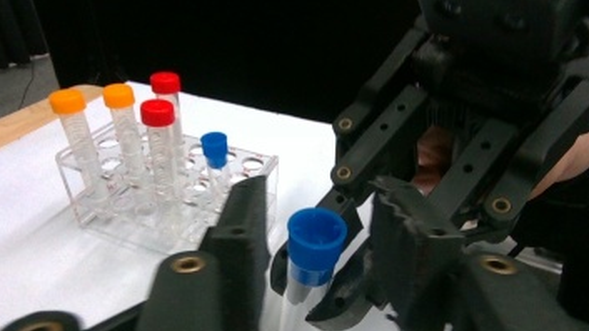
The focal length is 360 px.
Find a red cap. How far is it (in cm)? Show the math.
Pixel: (156, 107)
Opposite edges: (140, 112), (172, 112)
Span in the image = 172 - 140 = 32 px
Actual span: about 1.9 cm
Distance = focal length * actual span / span in the image = 360 * 1.9 / 32 = 21.4 cm
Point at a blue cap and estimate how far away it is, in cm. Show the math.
Pixel: (317, 229)
Opposite edges: (317, 208), (317, 285)
Span in the image = 285 - 208 = 77 px
Actual span: about 2.4 cm
Distance = focal length * actual span / span in the image = 360 * 2.4 / 77 = 11.2 cm
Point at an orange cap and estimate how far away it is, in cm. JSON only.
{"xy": [119, 97], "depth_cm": 25.9}
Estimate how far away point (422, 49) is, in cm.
14.4
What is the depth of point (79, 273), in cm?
27.8
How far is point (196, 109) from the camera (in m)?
0.505
